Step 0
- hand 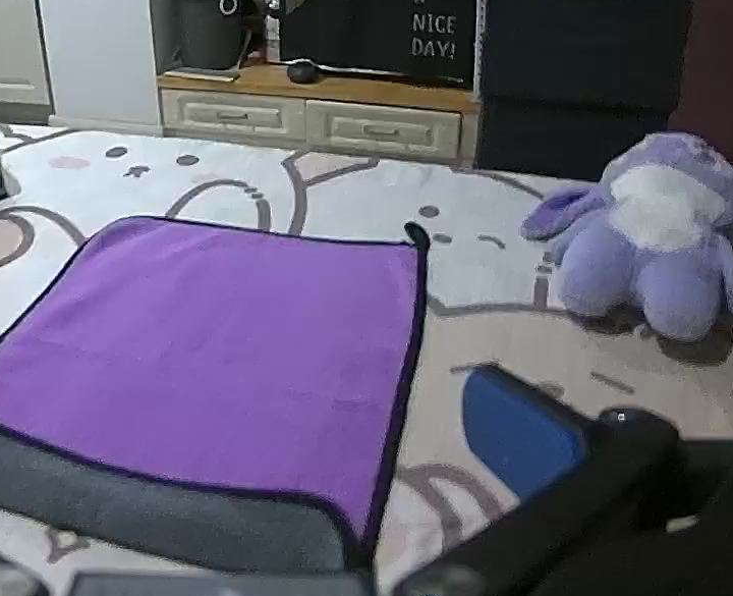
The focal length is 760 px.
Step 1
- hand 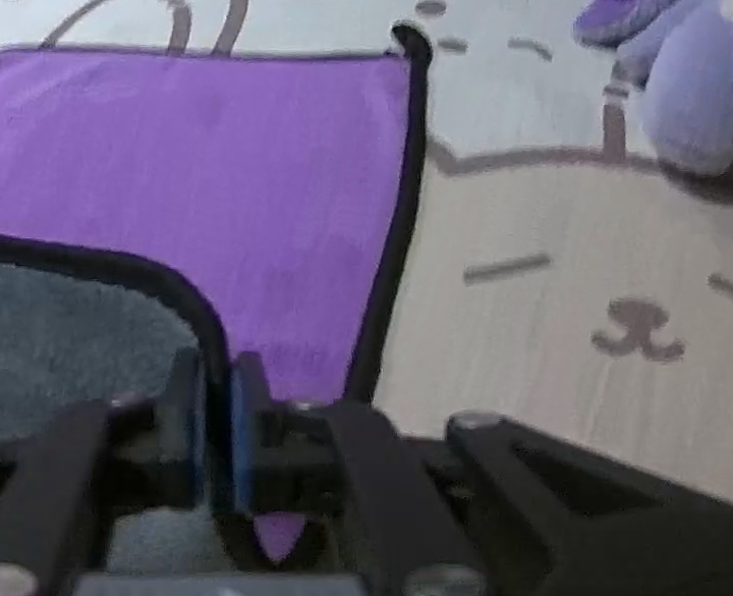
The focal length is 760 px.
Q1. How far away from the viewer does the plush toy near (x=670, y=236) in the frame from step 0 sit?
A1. 555 millimetres

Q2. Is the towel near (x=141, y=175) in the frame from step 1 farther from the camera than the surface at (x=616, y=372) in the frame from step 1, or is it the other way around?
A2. the towel near (x=141, y=175) in the frame from step 1

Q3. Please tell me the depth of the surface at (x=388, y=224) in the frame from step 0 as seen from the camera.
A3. 687 millimetres

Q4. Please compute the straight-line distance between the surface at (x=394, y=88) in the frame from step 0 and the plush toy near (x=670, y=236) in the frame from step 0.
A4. 1851 millimetres

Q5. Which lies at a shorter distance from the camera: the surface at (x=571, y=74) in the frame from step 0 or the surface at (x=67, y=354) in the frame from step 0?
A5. the surface at (x=67, y=354) in the frame from step 0

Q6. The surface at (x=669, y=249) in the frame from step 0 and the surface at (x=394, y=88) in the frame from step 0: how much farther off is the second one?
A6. 1752 millimetres

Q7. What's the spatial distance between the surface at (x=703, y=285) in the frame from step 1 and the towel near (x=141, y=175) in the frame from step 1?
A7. 250 millimetres

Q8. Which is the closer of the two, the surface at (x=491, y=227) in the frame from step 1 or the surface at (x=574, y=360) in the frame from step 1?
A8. the surface at (x=574, y=360) in the frame from step 1

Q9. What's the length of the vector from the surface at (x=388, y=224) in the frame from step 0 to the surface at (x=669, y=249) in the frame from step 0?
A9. 258 millimetres

